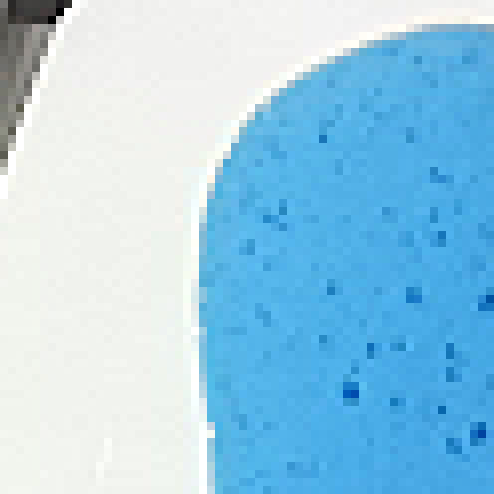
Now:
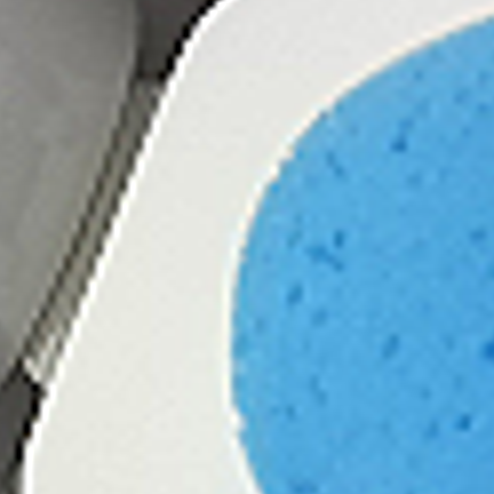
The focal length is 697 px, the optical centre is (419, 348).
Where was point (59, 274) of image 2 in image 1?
out of view
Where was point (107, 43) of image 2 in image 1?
out of view
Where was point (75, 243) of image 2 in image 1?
out of view
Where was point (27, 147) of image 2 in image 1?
out of view
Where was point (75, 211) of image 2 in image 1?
out of view
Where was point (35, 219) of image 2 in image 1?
out of view
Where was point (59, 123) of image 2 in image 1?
out of view
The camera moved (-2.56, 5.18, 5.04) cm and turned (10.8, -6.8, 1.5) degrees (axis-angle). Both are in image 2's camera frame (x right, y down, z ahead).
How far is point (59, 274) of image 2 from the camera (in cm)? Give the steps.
In image 1: out of view, so can't triangulate
Estimated depth ≈ 45.4 cm
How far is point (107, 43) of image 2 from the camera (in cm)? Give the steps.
In image 1: out of view, so can't triangulate
Estimated depth ≈ 42.8 cm
